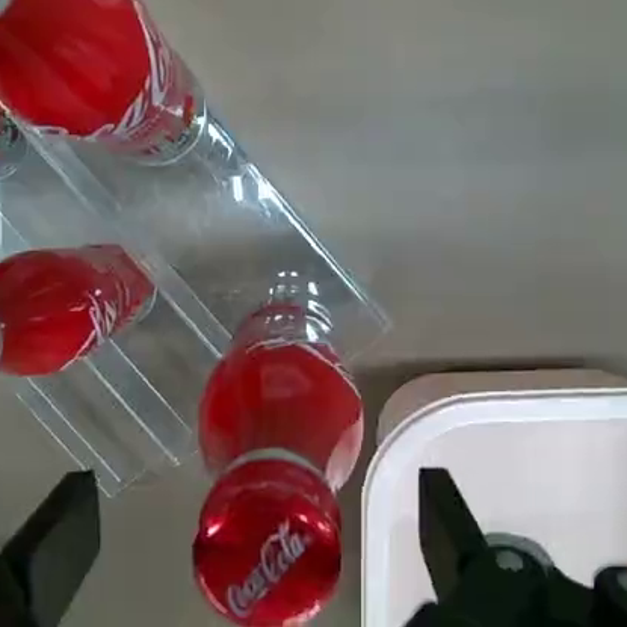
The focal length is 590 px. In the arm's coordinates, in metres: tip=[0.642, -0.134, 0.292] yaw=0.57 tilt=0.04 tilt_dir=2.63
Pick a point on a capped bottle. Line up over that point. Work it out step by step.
Capped bottle: at (280, 512)
Going straight down, the gripper lands at: (263, 476)
Error right in the picture ≈ 0.006 m
Error up in the picture ≈ 0.014 m, after correcting for the viewing angle (in raw pixels, the point is below the landing spot)
Picture right, in the arm's axes = (cos(yaw), sin(yaw)) = (cos(0.57), sin(0.57)) = (0.842, 0.540)
Picture up, in the arm's axes = (-sin(yaw), cos(yaw)) = (-0.540, 0.842)
Move = error right × picture right + error up × picture up = 0.006 × (0.842, 0.540) + 0.014 × (-0.540, 0.842) = (-0.003, 0.015) m
New position = tip + move = (0.642, -0.134) + (-0.003, 0.015) = (0.639, -0.119) m
Length of the move = √((-0.003)² + 0.015²) = 0.015 m
Lined up to begin with (within 0.02 m)? 0.015 < 0.02, so yes
